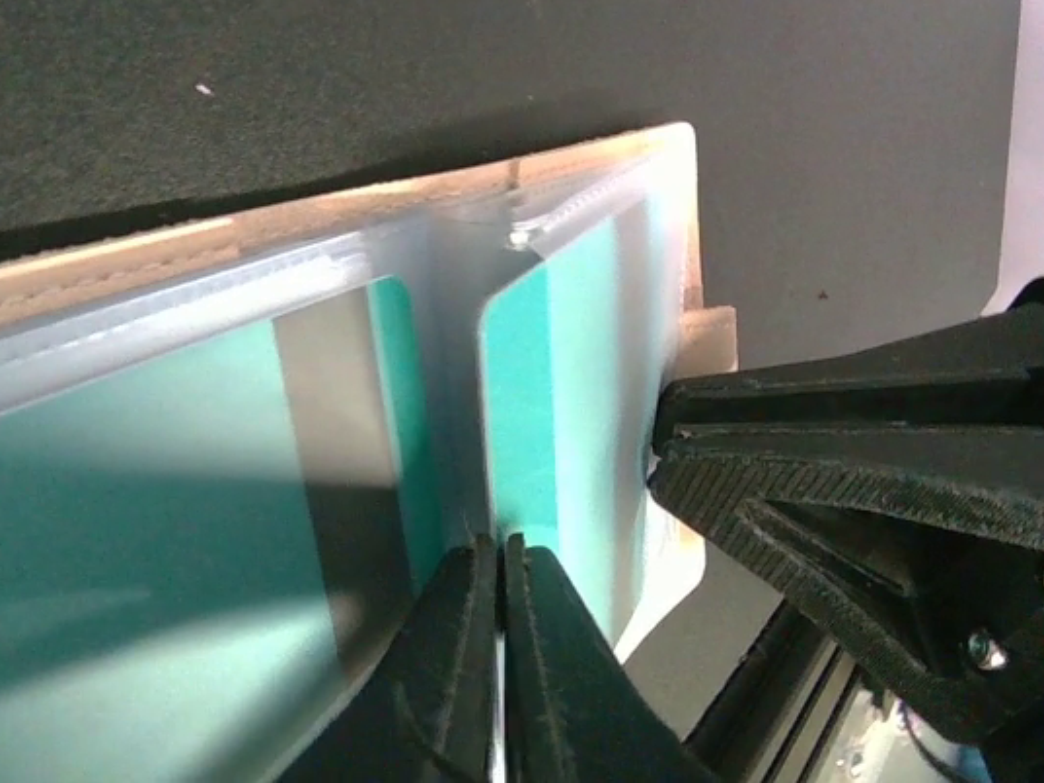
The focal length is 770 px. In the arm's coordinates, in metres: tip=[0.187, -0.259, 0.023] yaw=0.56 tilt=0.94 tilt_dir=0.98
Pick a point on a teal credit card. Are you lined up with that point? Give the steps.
Teal credit card: at (139, 573)
Spot straight below the gripper: (499, 585)
Error right in the image ≈ -0.041 m
Error up in the image ≈ 0.012 m
Image right, in the arm's axes = (cos(yaw), sin(yaw)) = (cos(0.56), sin(0.56)) = (0.847, 0.531)
Image up, in the arm's axes = (-sin(yaw), cos(yaw)) = (-0.531, 0.847)
Move = error right * image right + error up * image up = -0.041 * (0.847, 0.531) + 0.012 * (-0.531, 0.847) = (-0.041, -0.012) m
Target = tip + move = (0.187, -0.259) + (-0.041, -0.012) = (0.146, -0.271) m
Length of the move = sqrt((-0.041)^2 + (-0.012)^2) = 0.043 m
Lined up (within 0.02 m)? 0.043 >= 0.02, so no
